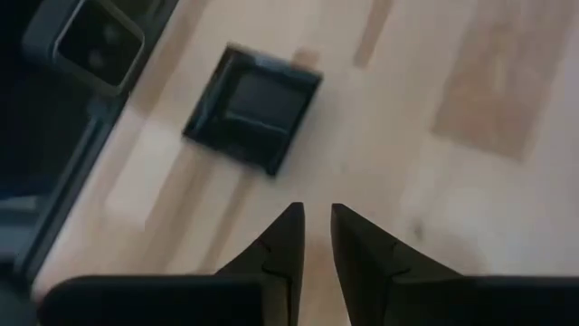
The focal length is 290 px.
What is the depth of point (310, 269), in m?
0.151
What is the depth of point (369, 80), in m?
0.167
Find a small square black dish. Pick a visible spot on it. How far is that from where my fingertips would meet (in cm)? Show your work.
Where the fingertips would meet: at (318, 214), depth ~ 10.9 cm
Small square black dish: at (260, 90), depth ~ 17.4 cm
Forward = object depth - fingertip depth = 17.4 - 10.9 = 6.5 cm
Right of the fingertips ~ -2.9 cm
Down from the fingertips ~ -6.3 cm
Total distance = sqrt(forward**2 + right**2 + down**2) = sqrt(6.5**2 + (-2.9)**2 + (-6.3)**2) = 9.5 cm
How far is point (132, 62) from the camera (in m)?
0.189
